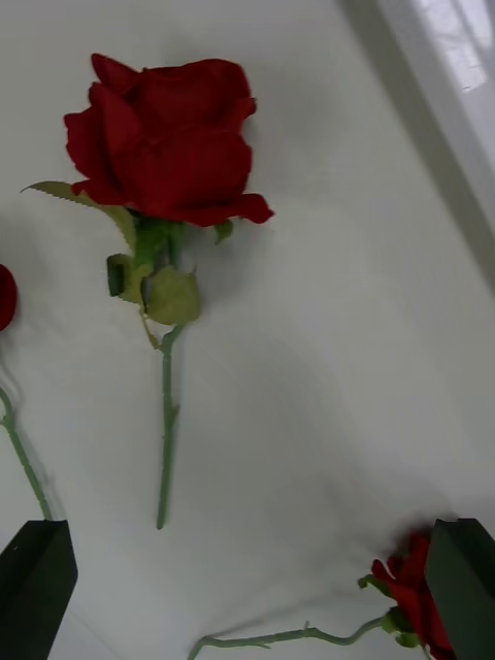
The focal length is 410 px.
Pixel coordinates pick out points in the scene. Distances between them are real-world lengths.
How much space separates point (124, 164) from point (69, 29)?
0.323ft

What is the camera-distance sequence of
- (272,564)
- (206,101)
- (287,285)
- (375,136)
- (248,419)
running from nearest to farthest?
(206,101), (375,136), (287,285), (248,419), (272,564)

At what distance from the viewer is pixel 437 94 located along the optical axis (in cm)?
18.0

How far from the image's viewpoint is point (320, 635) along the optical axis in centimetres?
33.0

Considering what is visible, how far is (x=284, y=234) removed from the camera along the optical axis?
21.6 centimetres

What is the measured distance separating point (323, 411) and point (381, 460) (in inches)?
2.05

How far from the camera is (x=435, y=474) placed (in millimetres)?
261

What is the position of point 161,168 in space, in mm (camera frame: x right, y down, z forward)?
(-31, -62, 153)

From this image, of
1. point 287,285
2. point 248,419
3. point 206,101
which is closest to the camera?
point 206,101

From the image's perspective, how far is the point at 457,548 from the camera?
83mm

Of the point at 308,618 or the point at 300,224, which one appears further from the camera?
the point at 308,618

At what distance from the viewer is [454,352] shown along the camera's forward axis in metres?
0.23

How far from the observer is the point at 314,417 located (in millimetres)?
258

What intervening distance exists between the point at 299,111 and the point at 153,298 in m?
0.12

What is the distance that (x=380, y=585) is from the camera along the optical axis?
269 millimetres

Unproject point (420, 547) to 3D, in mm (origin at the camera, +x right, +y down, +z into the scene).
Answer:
(116, 141, 262)

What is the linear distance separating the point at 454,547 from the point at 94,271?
0.732 ft

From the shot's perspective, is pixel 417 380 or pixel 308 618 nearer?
pixel 417 380

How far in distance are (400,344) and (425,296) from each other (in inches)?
1.21

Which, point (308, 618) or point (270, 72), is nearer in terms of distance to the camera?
point (270, 72)

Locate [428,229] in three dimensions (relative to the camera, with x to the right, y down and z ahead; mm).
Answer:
(94, -51, 203)

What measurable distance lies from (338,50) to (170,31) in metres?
0.08

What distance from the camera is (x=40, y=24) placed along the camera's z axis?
19.6 cm
